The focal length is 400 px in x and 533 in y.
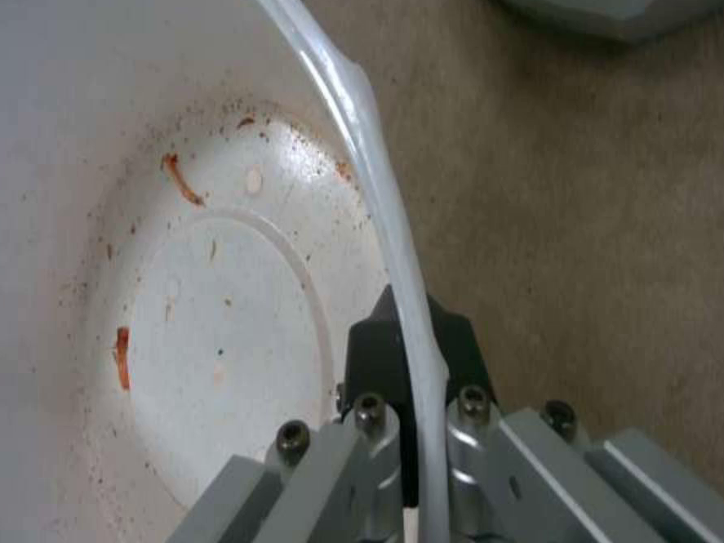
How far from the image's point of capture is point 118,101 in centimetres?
18.8

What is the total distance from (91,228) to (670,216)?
2.325 ft

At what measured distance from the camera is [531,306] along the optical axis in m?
0.678

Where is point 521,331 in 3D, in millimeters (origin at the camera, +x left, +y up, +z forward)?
(-278, -78, 688)

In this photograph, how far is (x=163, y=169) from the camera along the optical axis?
0.674 ft

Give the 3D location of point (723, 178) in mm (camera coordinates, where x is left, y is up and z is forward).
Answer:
(-512, 99, 553)

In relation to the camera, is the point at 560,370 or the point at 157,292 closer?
the point at 157,292

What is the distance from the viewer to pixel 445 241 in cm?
73.8

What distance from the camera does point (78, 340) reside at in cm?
21.2

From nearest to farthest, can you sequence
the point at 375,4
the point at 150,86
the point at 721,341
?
the point at 150,86
the point at 721,341
the point at 375,4

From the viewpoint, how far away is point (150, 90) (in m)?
0.187

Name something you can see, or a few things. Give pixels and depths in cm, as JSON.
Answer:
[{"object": "container", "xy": [184, 307], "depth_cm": 20.9}]

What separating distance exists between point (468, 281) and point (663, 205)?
0.305m

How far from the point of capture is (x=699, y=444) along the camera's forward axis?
0.593 m

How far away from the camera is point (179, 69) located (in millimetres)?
182

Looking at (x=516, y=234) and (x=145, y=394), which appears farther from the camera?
(x=516, y=234)

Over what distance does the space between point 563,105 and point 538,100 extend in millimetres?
39

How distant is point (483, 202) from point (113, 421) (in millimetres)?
617
